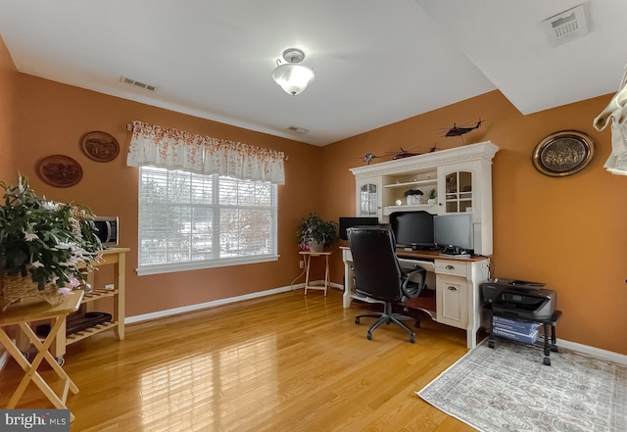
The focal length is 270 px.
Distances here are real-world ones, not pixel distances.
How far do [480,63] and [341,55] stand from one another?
1.05 metres

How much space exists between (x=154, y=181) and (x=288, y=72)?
2.19 metres

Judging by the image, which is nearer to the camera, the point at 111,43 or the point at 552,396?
the point at 552,396

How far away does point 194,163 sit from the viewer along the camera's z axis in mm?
3457

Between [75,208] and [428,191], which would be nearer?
[75,208]

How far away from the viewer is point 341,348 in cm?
244

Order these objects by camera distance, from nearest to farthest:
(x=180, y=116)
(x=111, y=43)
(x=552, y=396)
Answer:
(x=552, y=396) < (x=111, y=43) < (x=180, y=116)

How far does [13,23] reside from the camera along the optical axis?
1.88 meters

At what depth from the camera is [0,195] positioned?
200 centimetres

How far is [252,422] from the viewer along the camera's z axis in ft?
5.00

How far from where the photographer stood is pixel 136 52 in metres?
2.22

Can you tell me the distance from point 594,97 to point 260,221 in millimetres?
3951

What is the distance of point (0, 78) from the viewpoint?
6.68ft

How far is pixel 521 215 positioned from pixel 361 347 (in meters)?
2.08

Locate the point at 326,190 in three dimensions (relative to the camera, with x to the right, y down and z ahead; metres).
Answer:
(0.24, -0.46, 4.87)

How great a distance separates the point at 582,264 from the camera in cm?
238

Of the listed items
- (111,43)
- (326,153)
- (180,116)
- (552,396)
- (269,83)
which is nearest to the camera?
(552,396)

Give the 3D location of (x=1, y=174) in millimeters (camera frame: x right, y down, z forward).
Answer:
(-2412, -318, 2064)

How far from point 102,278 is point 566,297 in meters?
4.59

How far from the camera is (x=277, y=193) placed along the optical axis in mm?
4371

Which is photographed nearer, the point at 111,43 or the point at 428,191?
the point at 111,43

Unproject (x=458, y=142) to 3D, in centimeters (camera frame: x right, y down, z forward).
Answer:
(173, -88, 320)

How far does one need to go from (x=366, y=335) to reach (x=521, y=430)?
1377 mm
